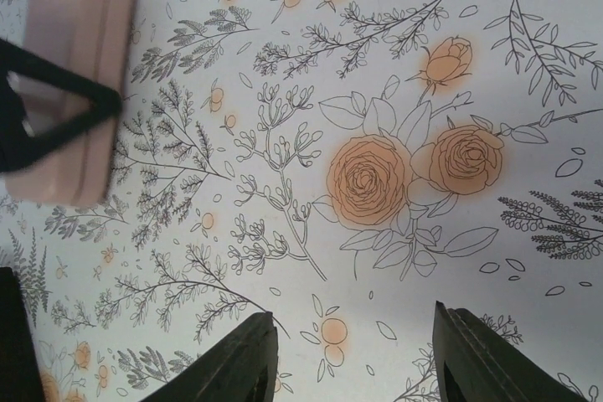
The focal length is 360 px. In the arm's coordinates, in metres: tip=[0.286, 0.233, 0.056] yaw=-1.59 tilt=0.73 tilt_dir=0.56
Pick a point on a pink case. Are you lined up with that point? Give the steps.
Pink case: pixel (75, 28)
Where the gripper would land if lowered straight down: (419, 309)
Offset right in the image: about -0.203 m
Offset up in the image: about 0.161 m
Image right, in the arm's axes = (cos(yaw), sin(yaw)) = (cos(-1.59), sin(-1.59)) = (-0.019, -1.000)
Image up, in the arm's axes = (-sin(yaw), cos(yaw)) = (1.000, -0.019)
Move = offset right * image right + offset up * image up = -0.203 * (-0.019, -1.000) + 0.161 * (1.000, -0.019) = (0.165, 0.200) m
New position = tip + move = (0.286, 0.233) + (0.165, 0.200) = (0.451, 0.433) m
Length of the move = sqrt(0.165^2 + 0.200^2) = 0.259 m
Lined up (within 0.02 m)? 0.259 >= 0.02, so no
